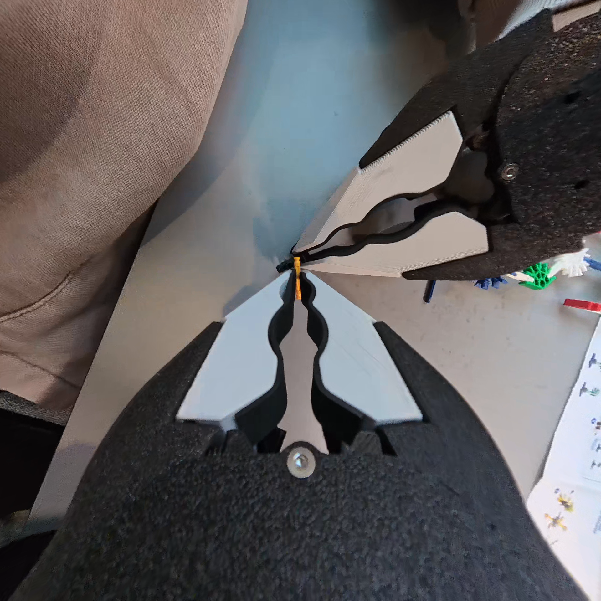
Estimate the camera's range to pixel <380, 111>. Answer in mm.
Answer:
180 mm
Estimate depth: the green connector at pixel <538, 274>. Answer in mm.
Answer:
207 mm
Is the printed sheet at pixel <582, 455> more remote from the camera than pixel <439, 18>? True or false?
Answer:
true
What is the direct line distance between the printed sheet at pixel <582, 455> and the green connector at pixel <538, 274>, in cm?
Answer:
22.8 cm
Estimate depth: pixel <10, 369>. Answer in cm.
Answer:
13.5 cm
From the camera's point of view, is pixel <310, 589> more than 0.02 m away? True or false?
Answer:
true
